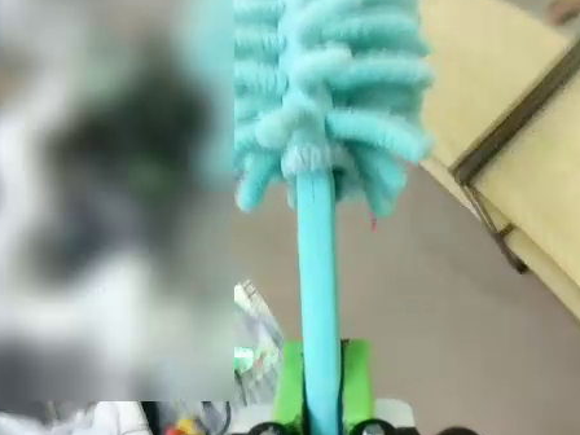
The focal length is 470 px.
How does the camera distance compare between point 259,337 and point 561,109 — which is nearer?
point 561,109

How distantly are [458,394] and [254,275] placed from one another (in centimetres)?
51.2

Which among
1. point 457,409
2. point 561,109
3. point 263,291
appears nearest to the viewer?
point 561,109

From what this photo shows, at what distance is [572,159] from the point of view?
0.367 metres

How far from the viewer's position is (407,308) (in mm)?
782

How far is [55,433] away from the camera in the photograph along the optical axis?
1117 millimetres

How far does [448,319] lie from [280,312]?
352mm

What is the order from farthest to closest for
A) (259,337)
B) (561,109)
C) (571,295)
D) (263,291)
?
(259,337) → (263,291) → (571,295) → (561,109)

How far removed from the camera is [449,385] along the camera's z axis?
0.686m

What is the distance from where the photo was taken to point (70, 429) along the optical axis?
1.179 metres

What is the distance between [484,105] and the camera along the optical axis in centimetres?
43.5

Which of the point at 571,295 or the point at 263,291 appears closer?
the point at 571,295

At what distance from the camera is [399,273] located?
815 mm

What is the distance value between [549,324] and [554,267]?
0.575 ft

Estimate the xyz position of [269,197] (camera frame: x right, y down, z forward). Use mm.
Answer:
(-46, -46, 1074)

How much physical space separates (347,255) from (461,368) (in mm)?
311

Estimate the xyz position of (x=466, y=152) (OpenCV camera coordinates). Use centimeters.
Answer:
(16.5, -6.3, 41.9)

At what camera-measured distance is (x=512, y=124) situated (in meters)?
0.403

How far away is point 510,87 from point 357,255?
1.673 feet

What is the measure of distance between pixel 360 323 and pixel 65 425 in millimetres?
957

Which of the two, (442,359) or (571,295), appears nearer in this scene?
(571,295)

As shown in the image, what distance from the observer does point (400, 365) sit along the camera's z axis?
0.750m

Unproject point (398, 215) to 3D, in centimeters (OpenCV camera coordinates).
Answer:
(20.1, -0.4, 85.9)
